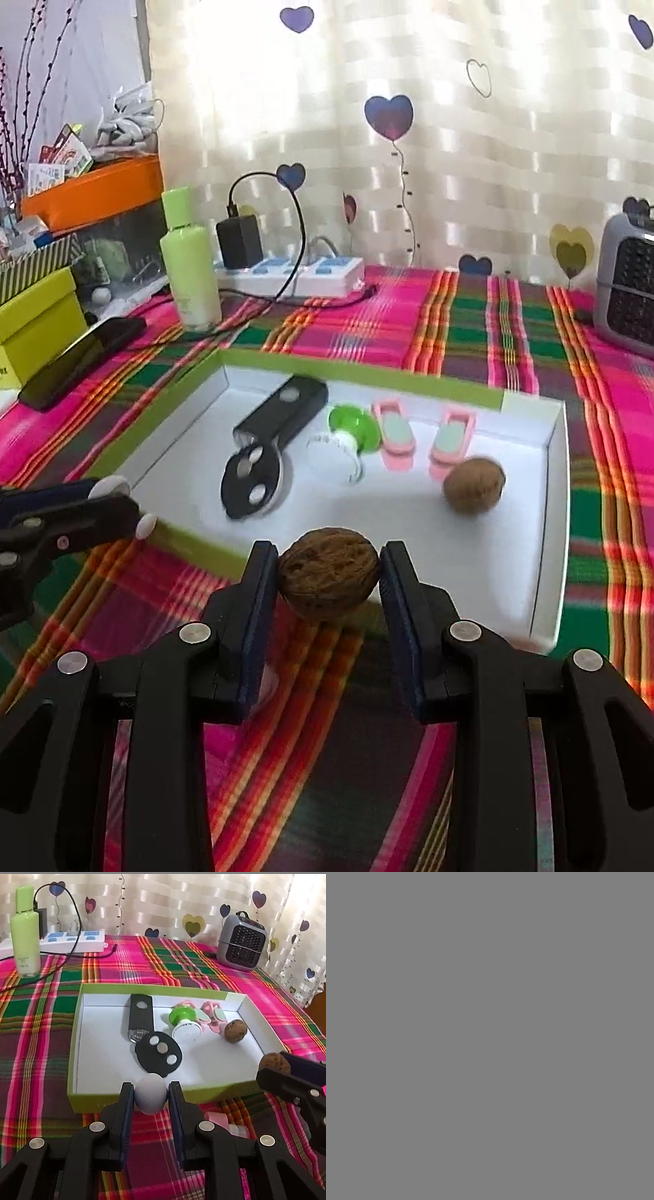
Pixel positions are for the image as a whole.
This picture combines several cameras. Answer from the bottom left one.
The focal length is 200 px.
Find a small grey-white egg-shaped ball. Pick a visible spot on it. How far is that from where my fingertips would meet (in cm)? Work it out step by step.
Where the fingertips would meet: pixel (149, 1089), depth ~ 13.1 cm
Small grey-white egg-shaped ball: pixel (150, 1098), depth ~ 11.1 cm
Ahead = object depth - fingertip depth = 11.1 - 13.1 = -2.0 cm
Right of the fingertips ~ 0.0 cm
Down from the fingertips ~ 0.0 cm
Distance = sqrt(ahead**2 + right**2 + down**2) = sqrt((-2.0)**2 + 0.0**2 + 0.0**2) = 2.0 cm
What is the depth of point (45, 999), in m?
0.244
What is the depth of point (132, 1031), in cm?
20.2
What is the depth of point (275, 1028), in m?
0.295
